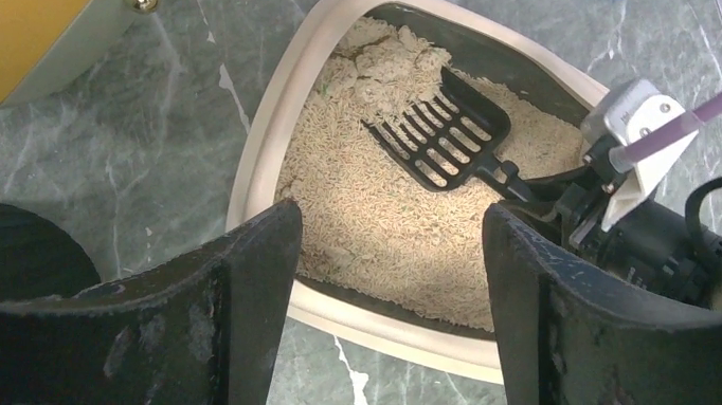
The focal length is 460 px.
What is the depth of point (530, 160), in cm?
46.0
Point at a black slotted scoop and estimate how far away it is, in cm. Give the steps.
Location: (443, 141)
Opposite edges: (423, 186), (501, 108)
Span in pixels = √((501 - 423)² + (186 - 108)²) = 110 px
Physical span ≈ 10.1 cm
Distance = focal length · physical span / span in pixels = 460 · 10.1 / 110 = 42.2 cm
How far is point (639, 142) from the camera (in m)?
0.226
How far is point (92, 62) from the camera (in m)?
0.323
